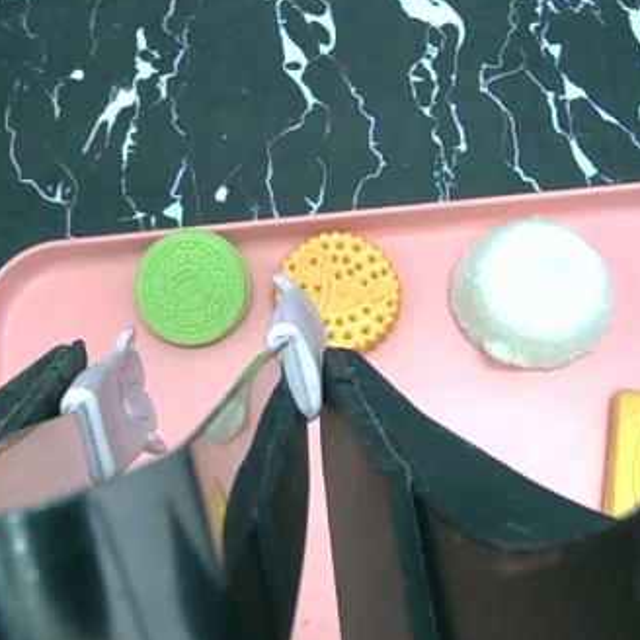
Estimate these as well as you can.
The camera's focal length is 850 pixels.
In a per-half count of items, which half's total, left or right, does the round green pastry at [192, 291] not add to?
right
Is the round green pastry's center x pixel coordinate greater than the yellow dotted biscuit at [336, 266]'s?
no
